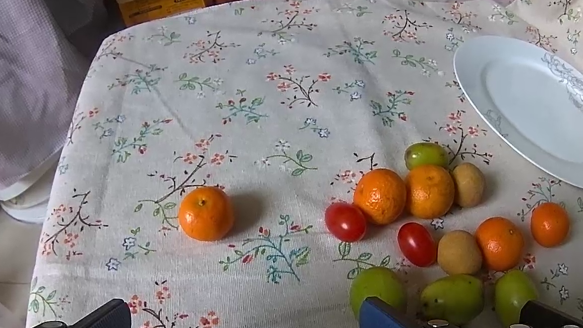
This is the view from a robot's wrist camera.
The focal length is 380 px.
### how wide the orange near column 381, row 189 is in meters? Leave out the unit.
0.03

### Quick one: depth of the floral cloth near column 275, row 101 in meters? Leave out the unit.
0.30

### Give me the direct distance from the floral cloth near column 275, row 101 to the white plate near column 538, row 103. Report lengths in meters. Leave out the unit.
0.25

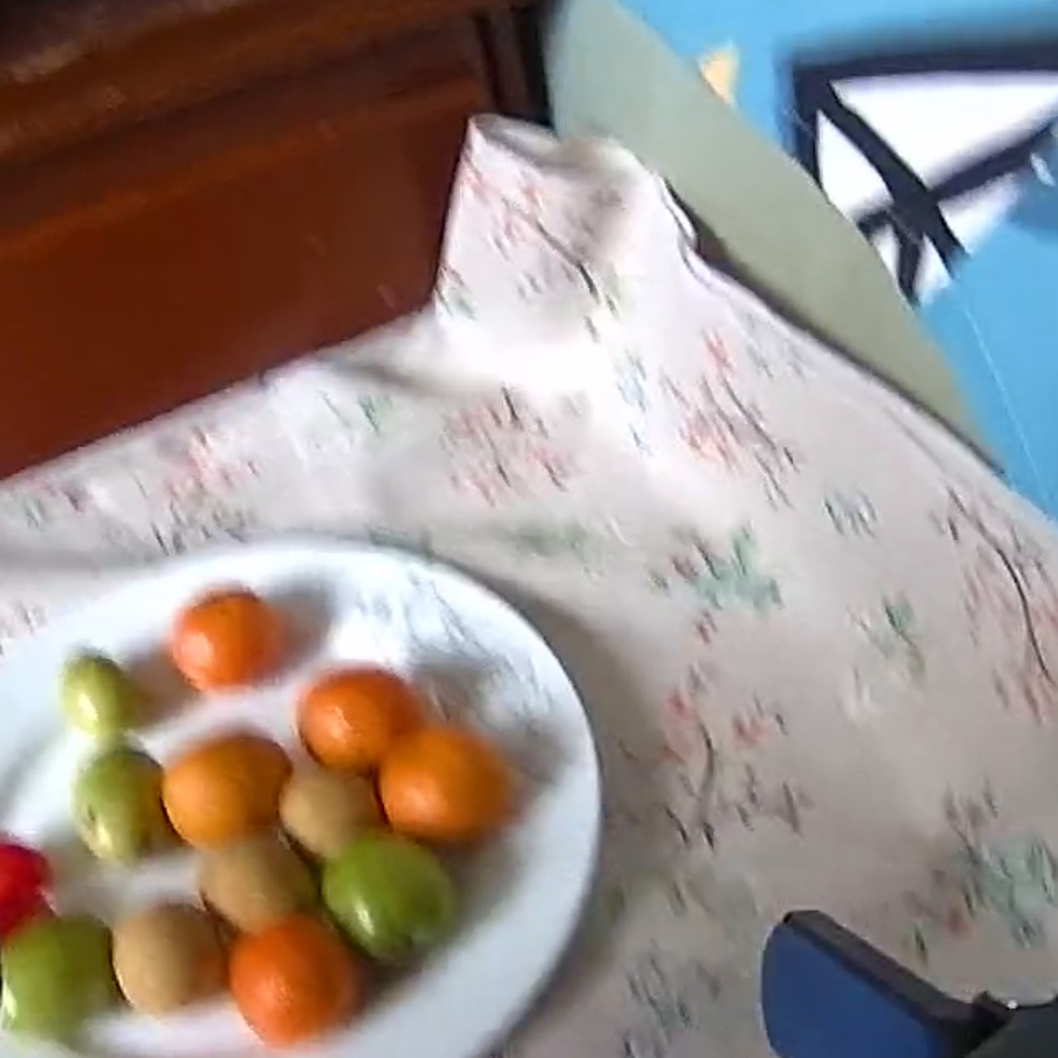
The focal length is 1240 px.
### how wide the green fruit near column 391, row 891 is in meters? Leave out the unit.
0.03

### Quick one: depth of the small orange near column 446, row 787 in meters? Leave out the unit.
0.30

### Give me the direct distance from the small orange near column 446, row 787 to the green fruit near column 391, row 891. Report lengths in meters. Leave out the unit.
0.03

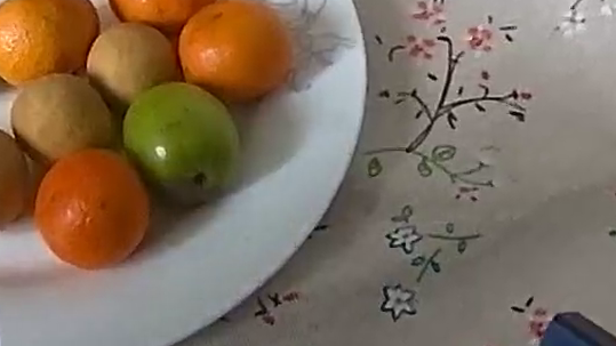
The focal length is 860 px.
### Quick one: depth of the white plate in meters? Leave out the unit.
0.21

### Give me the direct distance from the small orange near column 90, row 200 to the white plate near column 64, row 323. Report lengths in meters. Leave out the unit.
0.03

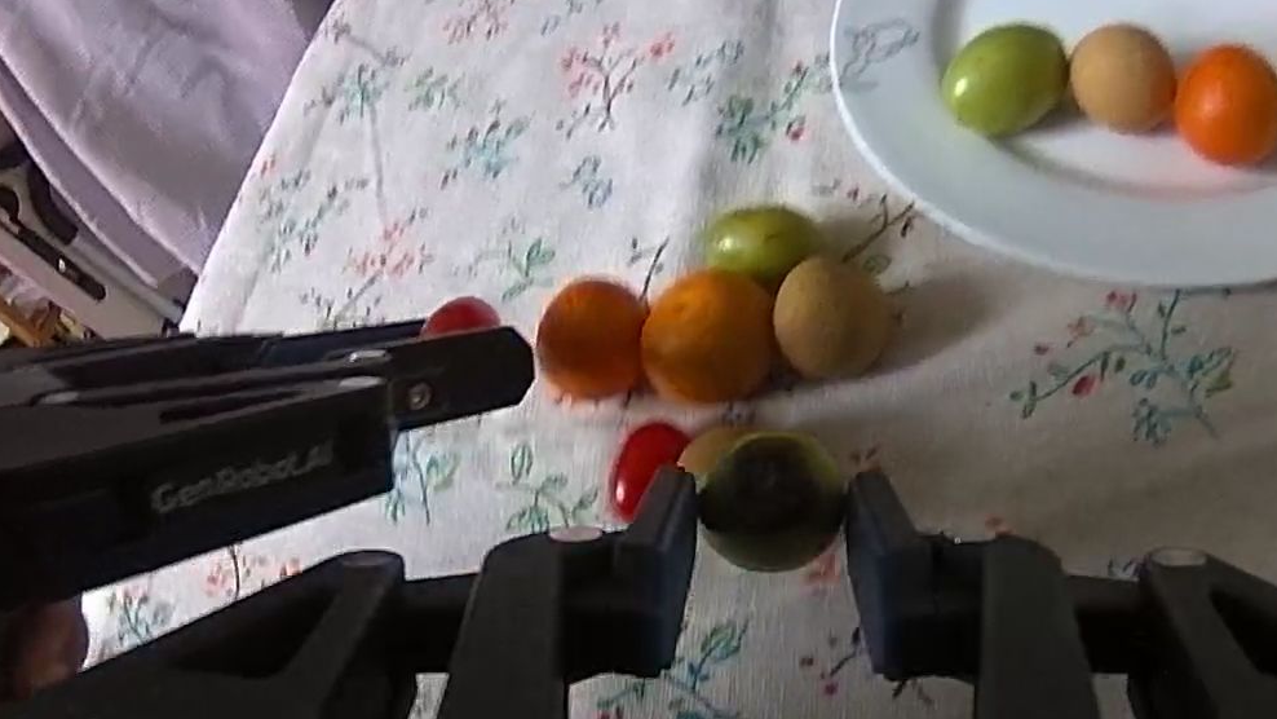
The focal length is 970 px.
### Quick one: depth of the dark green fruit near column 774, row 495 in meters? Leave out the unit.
0.14

